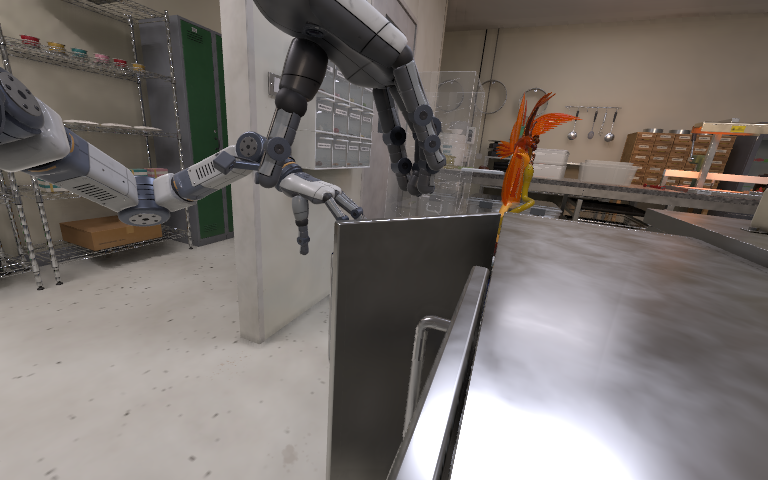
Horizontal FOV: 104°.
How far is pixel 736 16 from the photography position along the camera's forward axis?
313.8cm

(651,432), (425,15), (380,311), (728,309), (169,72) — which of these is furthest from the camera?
(425,15)

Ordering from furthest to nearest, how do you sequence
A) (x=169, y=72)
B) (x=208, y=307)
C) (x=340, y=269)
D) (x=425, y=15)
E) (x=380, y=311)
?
(x=425, y=15) > (x=169, y=72) > (x=208, y=307) > (x=380, y=311) > (x=340, y=269)

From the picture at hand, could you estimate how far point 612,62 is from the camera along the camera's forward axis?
359.6cm

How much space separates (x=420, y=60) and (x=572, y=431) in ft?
10.851

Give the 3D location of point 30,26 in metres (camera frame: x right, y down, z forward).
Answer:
(-2.205, -1.332, 1.895)

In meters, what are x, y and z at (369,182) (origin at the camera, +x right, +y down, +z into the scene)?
(-0.113, -0.447, 2.360)

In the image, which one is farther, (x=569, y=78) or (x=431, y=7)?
(x=569, y=78)

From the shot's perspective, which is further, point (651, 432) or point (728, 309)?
point (728, 309)

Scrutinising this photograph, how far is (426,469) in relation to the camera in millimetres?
108

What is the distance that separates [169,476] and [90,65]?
2768 mm

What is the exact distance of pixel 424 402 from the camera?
0.137 meters

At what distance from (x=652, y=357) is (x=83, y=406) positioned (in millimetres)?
1626

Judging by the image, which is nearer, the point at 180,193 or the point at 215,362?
the point at 180,193

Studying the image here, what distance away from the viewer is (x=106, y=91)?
2293 mm

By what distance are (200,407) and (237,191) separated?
0.855 metres

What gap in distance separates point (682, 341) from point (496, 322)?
0.396 feet

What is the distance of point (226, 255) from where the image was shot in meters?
2.599

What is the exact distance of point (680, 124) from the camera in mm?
3492

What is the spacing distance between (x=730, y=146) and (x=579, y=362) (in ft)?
15.306

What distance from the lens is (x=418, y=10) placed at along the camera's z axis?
8.609 ft

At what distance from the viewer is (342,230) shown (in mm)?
455

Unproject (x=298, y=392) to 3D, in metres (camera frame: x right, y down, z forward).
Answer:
(-0.346, 0.618, 1.230)
